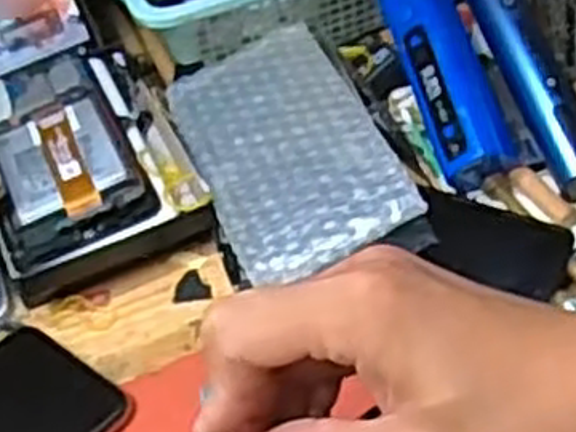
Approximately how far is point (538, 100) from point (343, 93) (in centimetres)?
10.2

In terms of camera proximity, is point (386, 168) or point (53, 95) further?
point (53, 95)

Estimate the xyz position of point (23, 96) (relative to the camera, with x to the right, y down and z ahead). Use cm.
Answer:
(-14.7, -6.7, 62.6)

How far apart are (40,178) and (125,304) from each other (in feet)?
0.26

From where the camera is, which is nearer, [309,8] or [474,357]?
[474,357]

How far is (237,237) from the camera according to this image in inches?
21.02

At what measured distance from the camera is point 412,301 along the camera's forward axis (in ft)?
1.07

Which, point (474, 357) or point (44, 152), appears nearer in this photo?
point (474, 357)

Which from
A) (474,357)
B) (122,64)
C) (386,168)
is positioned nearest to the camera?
(474,357)

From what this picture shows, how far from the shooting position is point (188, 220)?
55.7 centimetres

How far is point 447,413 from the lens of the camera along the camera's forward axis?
32.1 centimetres

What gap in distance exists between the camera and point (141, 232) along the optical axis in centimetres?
55.4

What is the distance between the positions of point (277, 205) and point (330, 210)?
30 mm

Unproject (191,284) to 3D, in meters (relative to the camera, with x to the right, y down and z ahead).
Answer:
(-0.047, 0.033, 0.557)

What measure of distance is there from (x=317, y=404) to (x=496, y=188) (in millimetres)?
200

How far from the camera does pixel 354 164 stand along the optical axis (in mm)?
538

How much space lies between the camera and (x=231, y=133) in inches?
23.04

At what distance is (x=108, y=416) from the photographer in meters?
0.49

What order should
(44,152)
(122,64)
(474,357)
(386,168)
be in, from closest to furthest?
1. (474,357)
2. (386,168)
3. (44,152)
4. (122,64)

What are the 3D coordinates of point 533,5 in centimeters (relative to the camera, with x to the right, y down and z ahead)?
(13.2, -11.3, 57.5)

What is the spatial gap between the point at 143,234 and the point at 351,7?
192 mm

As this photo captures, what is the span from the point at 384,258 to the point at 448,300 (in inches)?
0.95

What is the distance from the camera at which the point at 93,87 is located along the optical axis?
624 millimetres
